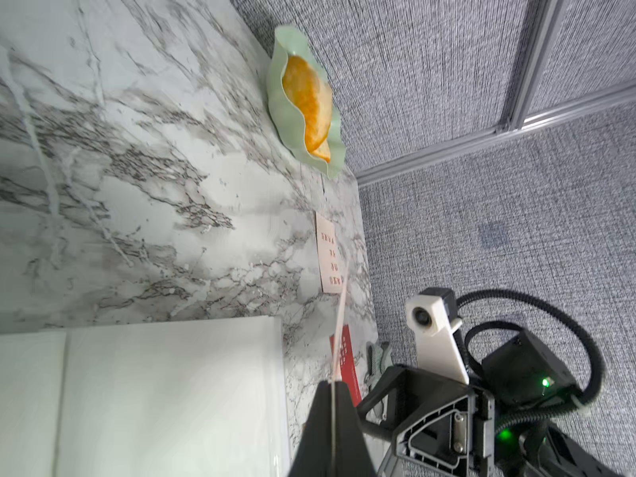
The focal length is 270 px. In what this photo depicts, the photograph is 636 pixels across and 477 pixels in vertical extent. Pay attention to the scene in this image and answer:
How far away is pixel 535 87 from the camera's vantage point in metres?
0.589

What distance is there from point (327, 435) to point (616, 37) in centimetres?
86.1

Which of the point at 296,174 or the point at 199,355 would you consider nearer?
the point at 199,355

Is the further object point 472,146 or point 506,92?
point 472,146

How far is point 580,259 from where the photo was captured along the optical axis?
0.606 metres

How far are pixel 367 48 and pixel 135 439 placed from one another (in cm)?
60.5

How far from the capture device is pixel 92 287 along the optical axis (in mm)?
169

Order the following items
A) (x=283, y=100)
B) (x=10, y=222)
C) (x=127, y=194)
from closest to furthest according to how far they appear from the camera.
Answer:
(x=10, y=222) → (x=127, y=194) → (x=283, y=100)

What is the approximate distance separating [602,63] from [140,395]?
0.953 meters

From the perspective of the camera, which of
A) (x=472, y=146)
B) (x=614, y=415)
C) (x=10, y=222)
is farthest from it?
(x=472, y=146)

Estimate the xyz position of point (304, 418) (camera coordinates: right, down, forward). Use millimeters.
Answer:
(-16, 217, 339)

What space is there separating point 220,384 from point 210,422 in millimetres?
25

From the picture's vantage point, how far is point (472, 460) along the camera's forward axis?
20.4 cm

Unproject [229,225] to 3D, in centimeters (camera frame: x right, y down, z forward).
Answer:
(-9.4, -1.3, 28.9)

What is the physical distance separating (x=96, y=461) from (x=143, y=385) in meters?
0.035

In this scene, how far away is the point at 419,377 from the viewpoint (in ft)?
0.775

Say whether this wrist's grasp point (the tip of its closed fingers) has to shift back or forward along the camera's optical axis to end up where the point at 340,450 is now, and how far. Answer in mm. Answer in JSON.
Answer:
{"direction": "back", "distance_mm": 31}

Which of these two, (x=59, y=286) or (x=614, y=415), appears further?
(x=614, y=415)

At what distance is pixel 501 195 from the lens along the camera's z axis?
2.319ft

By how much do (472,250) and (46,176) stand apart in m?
0.801

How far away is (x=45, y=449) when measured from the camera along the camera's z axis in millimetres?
126

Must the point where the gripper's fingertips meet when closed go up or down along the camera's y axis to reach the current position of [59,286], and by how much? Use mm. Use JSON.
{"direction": "up", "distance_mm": 27}

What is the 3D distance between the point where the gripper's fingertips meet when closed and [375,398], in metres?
0.157

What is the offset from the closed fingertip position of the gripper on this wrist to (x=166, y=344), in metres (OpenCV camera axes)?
(-0.104, 0.014, 0.085)

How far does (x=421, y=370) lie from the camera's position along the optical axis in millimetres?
242

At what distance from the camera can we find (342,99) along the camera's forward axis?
0.613 metres

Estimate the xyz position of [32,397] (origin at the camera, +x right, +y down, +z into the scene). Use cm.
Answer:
(-13.1, 6.9, 12.6)
